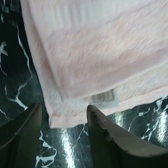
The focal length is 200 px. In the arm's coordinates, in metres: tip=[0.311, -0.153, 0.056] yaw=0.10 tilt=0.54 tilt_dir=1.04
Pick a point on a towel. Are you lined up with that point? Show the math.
Towel: pixel (127, 25)
Going straight down, the gripper lands at: (49, 87)
Error right in the picture ≈ 0.075 m
Error up in the picture ≈ 0.053 m
Picture right, in the arm's axes = (cos(yaw), sin(yaw)) = (cos(0.10), sin(0.10)) = (0.995, 0.100)
Picture up, in the arm's axes = (-sin(yaw), cos(yaw)) = (-0.100, 0.995)
Move = error right × picture right + error up × picture up = 0.075 × (0.995, 0.100) + 0.053 × (-0.100, 0.995) = (0.069, 0.060) m
Target = tip + move = (0.311, -0.153) + (0.069, 0.060) = (0.380, -0.093) m
Length of the move = √(0.069² + 0.060²) = 0.091 m
Lined up (within 0.02 m)? 0.091 ≥ 0.02, so no
